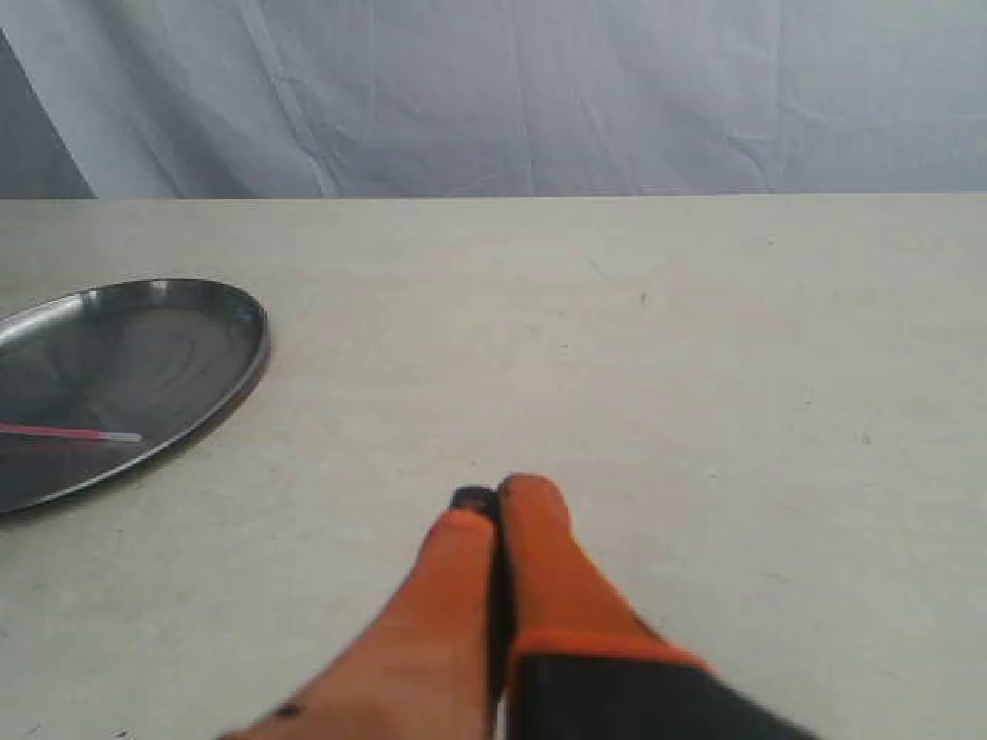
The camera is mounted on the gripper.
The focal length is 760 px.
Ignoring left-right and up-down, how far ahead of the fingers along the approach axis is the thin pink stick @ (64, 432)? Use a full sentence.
Only counting the approach direction, the thin pink stick @ (64, 432) is forward of the fingertip plane by 326 mm.
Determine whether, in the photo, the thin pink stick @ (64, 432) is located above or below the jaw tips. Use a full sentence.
In the photo, the thin pink stick @ (64, 432) is above the jaw tips.
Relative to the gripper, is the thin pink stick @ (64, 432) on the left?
yep
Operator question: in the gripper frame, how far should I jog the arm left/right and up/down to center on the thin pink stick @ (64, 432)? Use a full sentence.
It's 261 mm left and 146 mm down in the gripper's frame.
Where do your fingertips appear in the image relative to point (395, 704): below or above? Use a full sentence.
In the image, the fingertips are above point (395, 704).
